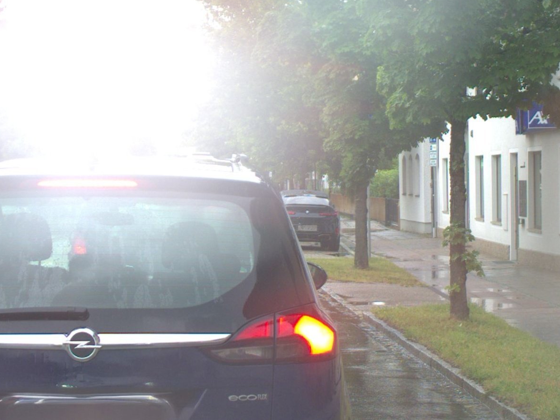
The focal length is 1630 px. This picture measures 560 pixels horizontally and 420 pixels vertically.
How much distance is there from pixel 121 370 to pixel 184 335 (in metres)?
0.22

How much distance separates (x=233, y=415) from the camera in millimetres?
5011

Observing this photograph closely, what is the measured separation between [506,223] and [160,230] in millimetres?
34546

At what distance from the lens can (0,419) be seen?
498 cm

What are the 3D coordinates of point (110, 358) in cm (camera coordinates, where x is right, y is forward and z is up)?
(-52, 501, -46)

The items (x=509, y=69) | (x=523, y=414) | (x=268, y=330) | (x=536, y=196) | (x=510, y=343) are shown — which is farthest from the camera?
(x=536, y=196)

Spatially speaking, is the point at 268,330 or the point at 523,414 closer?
the point at 268,330

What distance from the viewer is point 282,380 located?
5.09m

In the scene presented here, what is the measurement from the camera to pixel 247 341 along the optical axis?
5.06m

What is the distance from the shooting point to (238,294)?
5.17 m

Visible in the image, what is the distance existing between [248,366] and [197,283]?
0.30 m

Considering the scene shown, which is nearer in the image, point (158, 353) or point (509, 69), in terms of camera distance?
point (158, 353)

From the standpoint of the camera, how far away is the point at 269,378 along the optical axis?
5042 mm

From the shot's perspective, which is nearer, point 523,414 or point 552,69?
point 523,414

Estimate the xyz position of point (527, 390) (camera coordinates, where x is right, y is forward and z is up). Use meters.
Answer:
(1.74, 11.53, -1.26)

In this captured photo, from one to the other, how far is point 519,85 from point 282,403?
40.6 feet

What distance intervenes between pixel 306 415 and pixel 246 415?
0.64 ft

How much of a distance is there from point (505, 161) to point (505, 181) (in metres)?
0.49

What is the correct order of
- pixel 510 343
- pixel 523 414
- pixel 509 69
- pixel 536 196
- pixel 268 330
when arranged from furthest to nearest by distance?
pixel 536 196
pixel 509 69
pixel 510 343
pixel 523 414
pixel 268 330

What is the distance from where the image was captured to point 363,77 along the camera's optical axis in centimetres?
3302

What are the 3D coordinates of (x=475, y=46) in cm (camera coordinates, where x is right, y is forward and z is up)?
(199, 1665, 165)

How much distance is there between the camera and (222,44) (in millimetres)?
56661

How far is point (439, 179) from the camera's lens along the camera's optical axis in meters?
55.4
